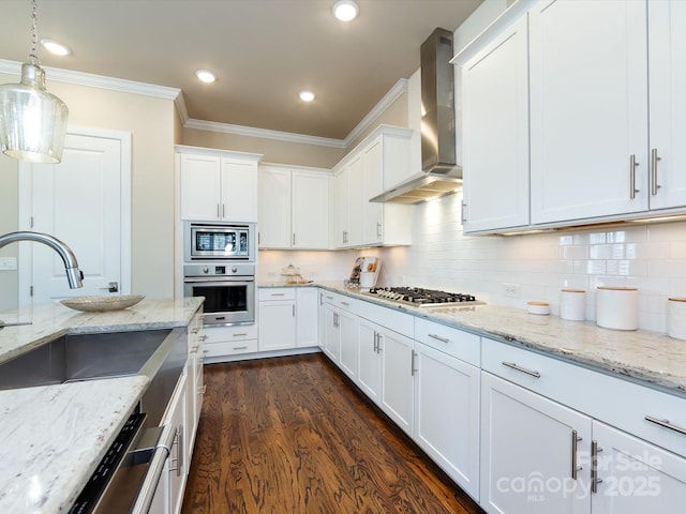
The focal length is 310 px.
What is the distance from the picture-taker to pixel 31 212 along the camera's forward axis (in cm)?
288

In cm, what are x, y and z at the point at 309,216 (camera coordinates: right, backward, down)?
(-46, -420, -54)

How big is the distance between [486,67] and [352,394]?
2666 millimetres

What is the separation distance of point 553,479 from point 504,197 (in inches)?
50.0

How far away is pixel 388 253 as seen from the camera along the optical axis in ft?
11.6

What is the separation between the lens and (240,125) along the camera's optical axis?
4145 millimetres

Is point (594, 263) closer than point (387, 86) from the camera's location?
Yes

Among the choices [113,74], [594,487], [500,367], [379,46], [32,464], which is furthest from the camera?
[113,74]

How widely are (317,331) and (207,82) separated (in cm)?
300

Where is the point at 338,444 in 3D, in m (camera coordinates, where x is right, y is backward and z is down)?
(-0.03, -2.05, 1.24)

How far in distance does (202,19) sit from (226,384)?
3078 mm

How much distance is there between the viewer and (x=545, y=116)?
146 centimetres

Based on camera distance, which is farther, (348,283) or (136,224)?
(348,283)

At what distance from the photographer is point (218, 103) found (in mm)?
3516

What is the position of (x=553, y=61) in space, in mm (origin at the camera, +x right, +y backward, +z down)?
(962, -1420, -893)

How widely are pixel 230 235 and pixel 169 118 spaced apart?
53.6 inches

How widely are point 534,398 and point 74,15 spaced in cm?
372

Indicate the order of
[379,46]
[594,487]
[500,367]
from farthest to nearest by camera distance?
[379,46] → [500,367] → [594,487]

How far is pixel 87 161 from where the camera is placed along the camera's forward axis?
302 cm

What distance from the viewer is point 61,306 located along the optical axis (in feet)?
6.09

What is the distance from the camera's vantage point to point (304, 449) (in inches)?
79.1

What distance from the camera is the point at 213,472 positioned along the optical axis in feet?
5.88

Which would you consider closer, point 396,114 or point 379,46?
point 379,46
